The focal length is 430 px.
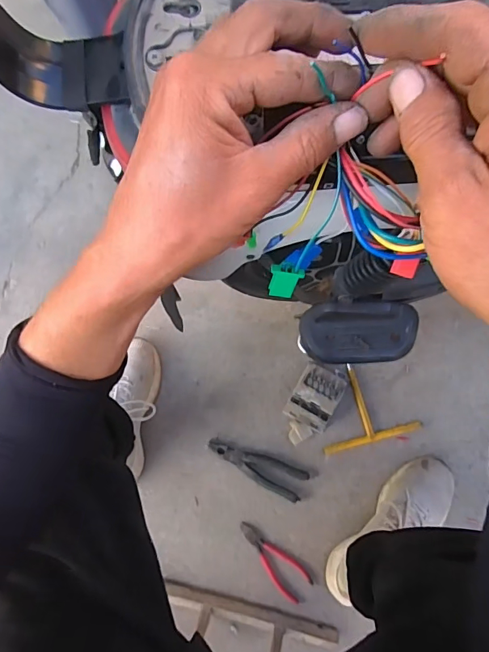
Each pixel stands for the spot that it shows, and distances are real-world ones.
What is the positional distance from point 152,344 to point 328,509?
44.1 cm

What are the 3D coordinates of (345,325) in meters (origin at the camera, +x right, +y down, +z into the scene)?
(0.133, 0.000, 0.571)

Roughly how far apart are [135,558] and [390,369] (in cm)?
54.4

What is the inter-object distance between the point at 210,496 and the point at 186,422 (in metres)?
0.141

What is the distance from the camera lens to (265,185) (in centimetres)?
18.8

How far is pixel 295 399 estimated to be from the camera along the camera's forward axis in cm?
77.6

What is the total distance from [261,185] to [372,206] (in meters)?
0.062

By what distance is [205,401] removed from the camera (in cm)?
81.9

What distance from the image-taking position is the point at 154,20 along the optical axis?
0.921ft

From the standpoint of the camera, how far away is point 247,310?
853mm

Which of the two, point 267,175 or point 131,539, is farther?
point 131,539

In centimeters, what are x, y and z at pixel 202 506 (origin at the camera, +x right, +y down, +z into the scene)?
(-7.6, 32.6, 78.1)

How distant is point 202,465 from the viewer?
795 mm

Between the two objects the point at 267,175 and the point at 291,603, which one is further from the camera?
the point at 291,603

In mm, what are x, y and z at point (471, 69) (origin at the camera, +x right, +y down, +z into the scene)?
(80, -90, 151)

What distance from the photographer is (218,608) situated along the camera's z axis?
0.725 m

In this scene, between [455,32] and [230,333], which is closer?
[455,32]

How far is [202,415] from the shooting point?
812mm

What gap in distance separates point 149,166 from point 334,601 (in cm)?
77.4

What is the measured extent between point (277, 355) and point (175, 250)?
2.145 ft

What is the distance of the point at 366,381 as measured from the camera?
2.634 ft

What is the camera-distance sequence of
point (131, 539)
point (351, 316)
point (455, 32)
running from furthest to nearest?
point (351, 316)
point (131, 539)
point (455, 32)

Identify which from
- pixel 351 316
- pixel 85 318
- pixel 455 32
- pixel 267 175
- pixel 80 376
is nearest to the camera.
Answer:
pixel 455 32
